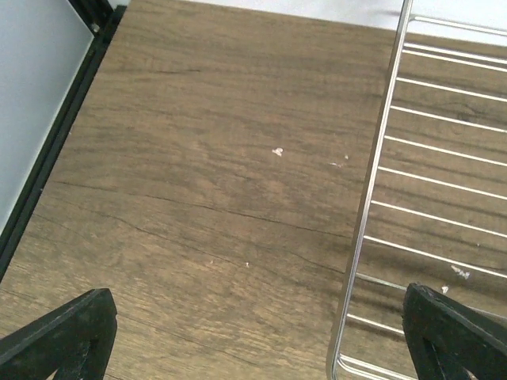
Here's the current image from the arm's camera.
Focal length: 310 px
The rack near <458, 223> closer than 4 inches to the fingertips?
No
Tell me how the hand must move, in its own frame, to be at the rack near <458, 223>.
Right 6.8 inches, down 2.5 inches, forward 6.1 inches
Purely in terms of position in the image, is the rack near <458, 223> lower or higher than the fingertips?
Higher
